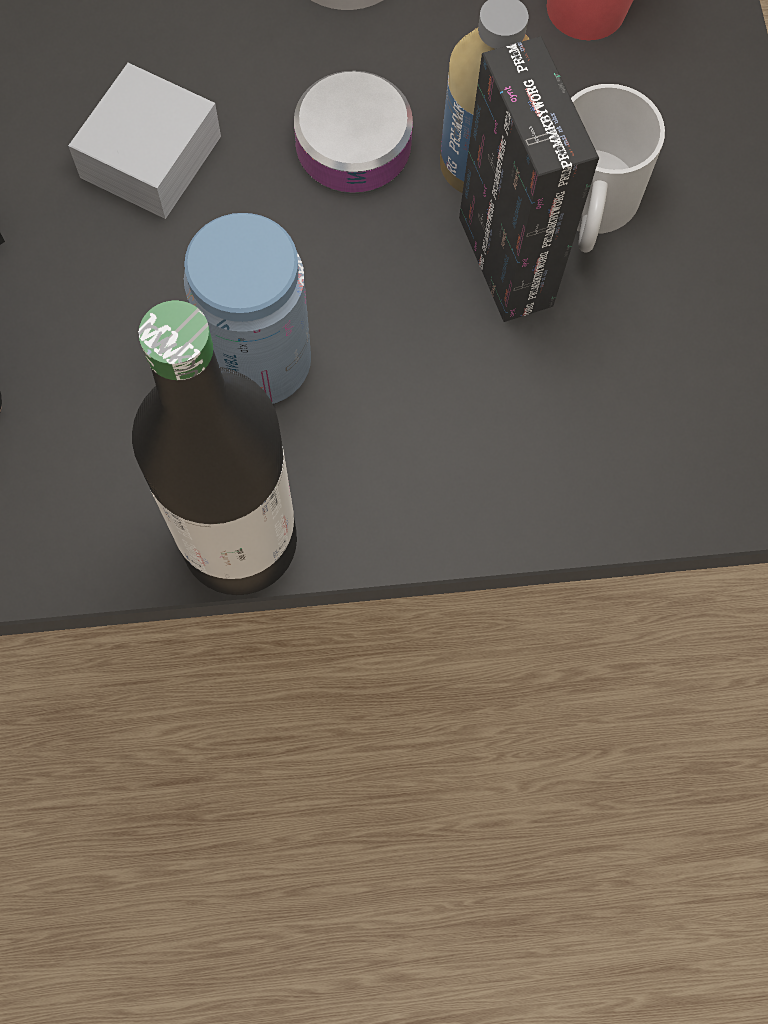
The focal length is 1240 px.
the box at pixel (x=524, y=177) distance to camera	72.4cm
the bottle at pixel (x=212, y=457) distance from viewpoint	60.6cm
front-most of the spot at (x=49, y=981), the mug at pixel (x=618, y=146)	the mug at pixel (x=618, y=146)
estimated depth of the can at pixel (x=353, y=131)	87.7cm
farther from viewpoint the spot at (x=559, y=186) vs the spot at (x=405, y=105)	the spot at (x=405, y=105)
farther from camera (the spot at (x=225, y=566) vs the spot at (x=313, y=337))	the spot at (x=313, y=337)
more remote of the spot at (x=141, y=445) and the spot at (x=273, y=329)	the spot at (x=273, y=329)
